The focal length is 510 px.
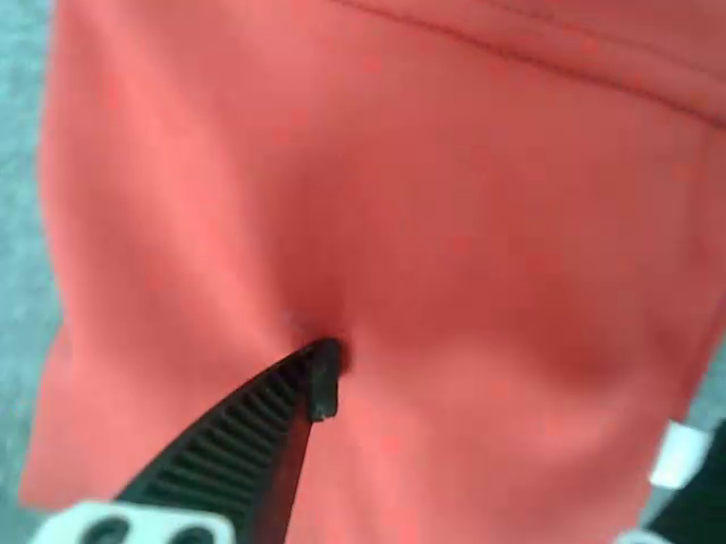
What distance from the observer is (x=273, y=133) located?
0.117 metres

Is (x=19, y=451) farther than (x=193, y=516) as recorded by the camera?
Yes

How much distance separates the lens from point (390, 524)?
0.139m

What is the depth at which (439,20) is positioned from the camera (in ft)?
0.358

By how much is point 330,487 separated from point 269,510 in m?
0.061

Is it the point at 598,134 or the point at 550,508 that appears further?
the point at 550,508

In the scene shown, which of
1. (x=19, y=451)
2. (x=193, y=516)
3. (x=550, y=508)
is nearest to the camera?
(x=193, y=516)

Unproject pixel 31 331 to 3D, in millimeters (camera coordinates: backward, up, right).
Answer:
(-142, -16, -95)

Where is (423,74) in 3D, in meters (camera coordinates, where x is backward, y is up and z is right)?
(-0.112, 0.044, 0.011)

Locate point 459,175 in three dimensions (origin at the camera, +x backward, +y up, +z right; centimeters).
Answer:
(-11.8, 2.3, 2.0)

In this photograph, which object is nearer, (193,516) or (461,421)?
(193,516)

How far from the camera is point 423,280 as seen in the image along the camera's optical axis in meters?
0.120

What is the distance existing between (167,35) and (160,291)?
0.195ft

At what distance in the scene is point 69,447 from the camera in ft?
0.474

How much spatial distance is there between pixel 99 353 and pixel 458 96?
0.354 feet

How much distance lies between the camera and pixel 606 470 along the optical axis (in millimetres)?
129

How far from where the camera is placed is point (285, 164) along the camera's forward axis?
11.7cm

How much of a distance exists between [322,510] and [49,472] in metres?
0.082

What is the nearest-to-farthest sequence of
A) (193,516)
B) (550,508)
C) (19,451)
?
(193,516)
(550,508)
(19,451)

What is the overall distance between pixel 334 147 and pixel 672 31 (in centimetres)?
7.5

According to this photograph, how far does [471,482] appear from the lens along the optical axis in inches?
5.24

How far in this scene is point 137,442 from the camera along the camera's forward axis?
5.44 inches

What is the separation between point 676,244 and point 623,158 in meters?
0.024
